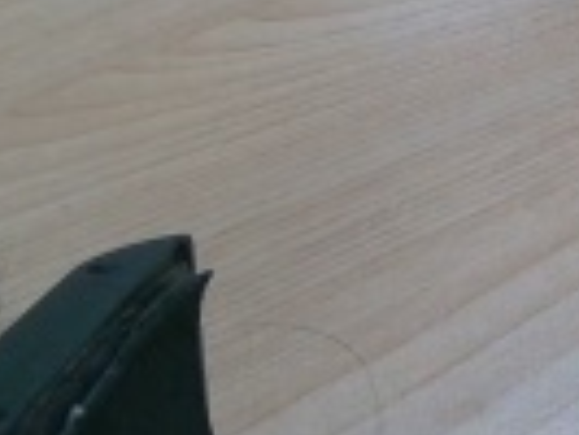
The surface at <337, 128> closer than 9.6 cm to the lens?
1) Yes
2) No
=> 2)
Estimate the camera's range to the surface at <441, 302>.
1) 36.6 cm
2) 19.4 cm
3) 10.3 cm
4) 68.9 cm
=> 2)
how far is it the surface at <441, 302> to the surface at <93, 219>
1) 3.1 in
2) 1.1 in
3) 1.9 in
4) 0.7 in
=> 1)
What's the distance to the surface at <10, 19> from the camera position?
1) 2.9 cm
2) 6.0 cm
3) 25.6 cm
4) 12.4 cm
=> 3)
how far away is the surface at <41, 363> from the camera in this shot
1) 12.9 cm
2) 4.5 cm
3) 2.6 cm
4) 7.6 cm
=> 4)
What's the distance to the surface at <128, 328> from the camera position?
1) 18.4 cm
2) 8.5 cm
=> 2)
